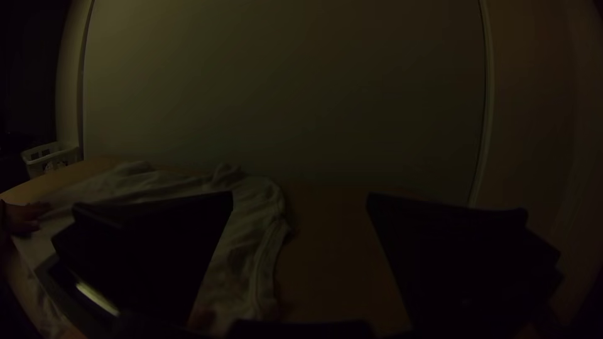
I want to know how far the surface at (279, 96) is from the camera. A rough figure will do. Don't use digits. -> Fifty-seven centimetres
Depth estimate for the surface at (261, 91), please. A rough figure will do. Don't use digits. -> Fifty-seven centimetres
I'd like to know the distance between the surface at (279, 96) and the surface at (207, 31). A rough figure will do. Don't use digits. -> Thirty-one centimetres
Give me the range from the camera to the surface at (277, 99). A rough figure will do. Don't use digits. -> Fifty-seven centimetres
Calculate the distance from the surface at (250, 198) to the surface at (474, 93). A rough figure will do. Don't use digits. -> Seventy-one centimetres
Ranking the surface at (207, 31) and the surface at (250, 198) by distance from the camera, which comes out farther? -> The surface at (207, 31)
